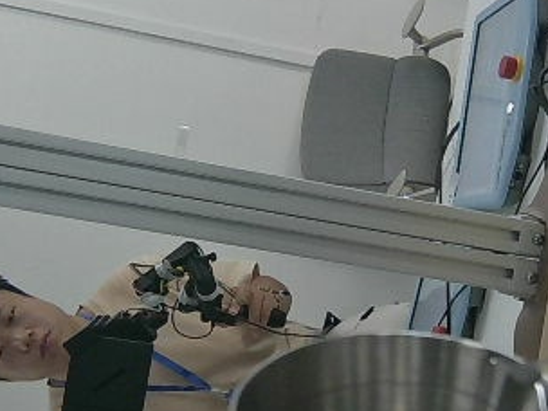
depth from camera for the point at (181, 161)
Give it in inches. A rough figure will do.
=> 26
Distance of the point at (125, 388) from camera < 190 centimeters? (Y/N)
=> Y.
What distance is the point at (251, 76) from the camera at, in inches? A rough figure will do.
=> 105
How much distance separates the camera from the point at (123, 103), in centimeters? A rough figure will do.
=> 262
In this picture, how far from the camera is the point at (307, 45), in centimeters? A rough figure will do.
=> 268
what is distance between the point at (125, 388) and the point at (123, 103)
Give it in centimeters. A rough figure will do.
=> 149
